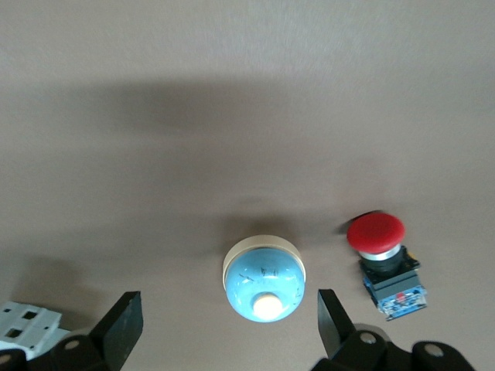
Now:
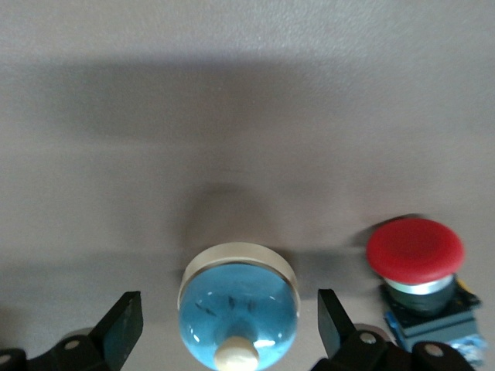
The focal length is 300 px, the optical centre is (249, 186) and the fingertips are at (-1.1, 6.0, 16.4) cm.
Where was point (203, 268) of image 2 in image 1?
[239, 253]
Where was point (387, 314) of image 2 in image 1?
[364, 278]
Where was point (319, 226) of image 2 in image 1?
[315, 221]
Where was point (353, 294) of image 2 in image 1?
[341, 268]
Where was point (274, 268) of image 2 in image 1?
[287, 250]
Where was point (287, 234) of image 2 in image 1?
[294, 227]
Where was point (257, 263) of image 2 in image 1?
[276, 247]
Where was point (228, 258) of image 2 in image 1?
[256, 245]
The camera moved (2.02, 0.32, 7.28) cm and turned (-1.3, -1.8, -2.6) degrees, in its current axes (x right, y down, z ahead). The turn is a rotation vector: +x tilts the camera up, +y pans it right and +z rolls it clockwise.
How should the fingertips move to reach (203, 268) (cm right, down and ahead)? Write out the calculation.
In image 1: (239, 253)
Lens distortion: small
Corrected for the turn = (239, 253) rotated by (1.3, 1.8, 2.6) degrees = (246, 246)
Parallax in x = 246 - 203 = 43 px
Pixels from centre = 246 - 249 = -3 px
Depth = (focal length · move right - pixels from centre · move ahead) / parallax = (300 · 2.02 - (-3) · 7.28) / 43 = (606 - (-21.84)) / 43 = 627.84 / 43 = 14.6 cm
Right of the camera = (x - centre x) · depth / focal length = (203 - 249) · 14.6 / 300 = -2.2 cm
Down from the camera = (y - centre y) · depth / focal length = (268 - 186) · 14.6 / 300 = 4.0 cm
From the fingertips = (right, down, depth) - fingertips = (-2.2, 4.0, 14.6) - (-1.1, 6.0, 16.4) = (-1.1, -2.0, -1.8) cm
Would closing now pinch that exact spot? no
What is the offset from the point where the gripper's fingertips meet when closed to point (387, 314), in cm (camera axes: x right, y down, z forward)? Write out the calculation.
In image 1: (364, 278)
Lens distortion: small
Corrected for the turn = (364, 278) rotated by (1.3, 1.8, 2.6) degrees = (370, 277)
Parallax in y = 277 - 314 = -37 px
Pixels from centre = 277 - 186 = 91 px
Depth = (focal length · move down - pixels from centre · move ahead) / parallax = (300 · 0.32 - 91 · 7.28) / (-37) = (96 - 662.48) / (-37) = -566.48 / (-37) = 15.3 cm
Right of the camera = (x - centre x) · depth / focal length = (387 - 249) · 15.3 / 300 = 7.0 cm
Down from the camera = (y - centre y) · depth / focal length = (314 - 186) · 15.3 / 300 = 6.5 cm
From the fingertips = (right, down, depth) - fingertips = (7.0, 6.5, 15.3) - (-1.1, 6.0, 16.4) = (8.1, 0.5, -1.1) cm
Would closing now pinch that exact spot? no
